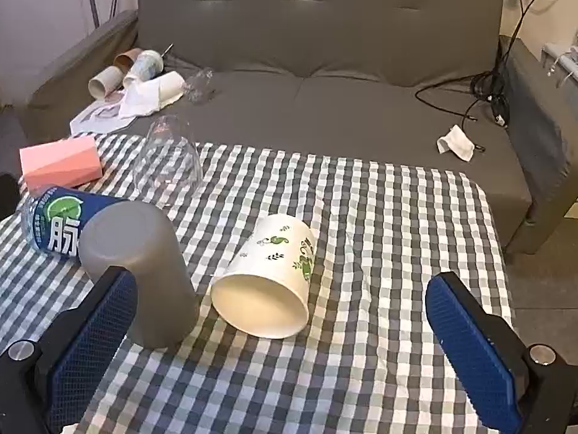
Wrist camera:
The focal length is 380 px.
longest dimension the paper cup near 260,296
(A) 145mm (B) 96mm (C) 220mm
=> (B) 96mm
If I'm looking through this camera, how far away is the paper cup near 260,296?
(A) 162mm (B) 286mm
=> (B) 286mm
